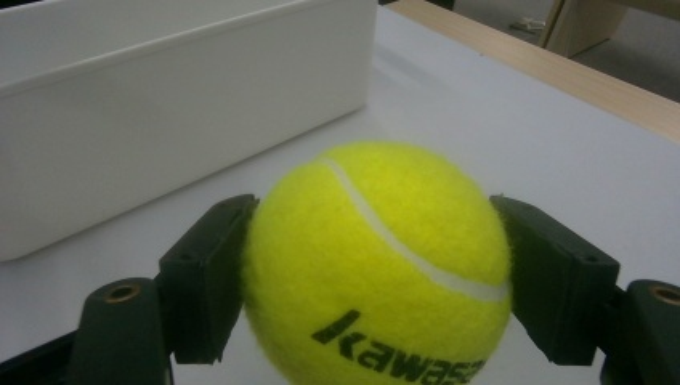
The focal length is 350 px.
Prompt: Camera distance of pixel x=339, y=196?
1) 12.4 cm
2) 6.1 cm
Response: 2)

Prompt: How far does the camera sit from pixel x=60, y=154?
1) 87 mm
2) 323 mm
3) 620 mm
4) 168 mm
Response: 4)

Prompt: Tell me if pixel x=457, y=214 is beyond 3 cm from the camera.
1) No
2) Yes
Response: 2)

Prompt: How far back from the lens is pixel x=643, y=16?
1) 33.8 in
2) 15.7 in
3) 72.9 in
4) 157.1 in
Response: 3)

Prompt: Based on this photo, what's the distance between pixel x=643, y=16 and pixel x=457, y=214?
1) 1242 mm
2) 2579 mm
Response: 2)

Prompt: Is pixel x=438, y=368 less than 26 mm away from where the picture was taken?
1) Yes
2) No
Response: 2)

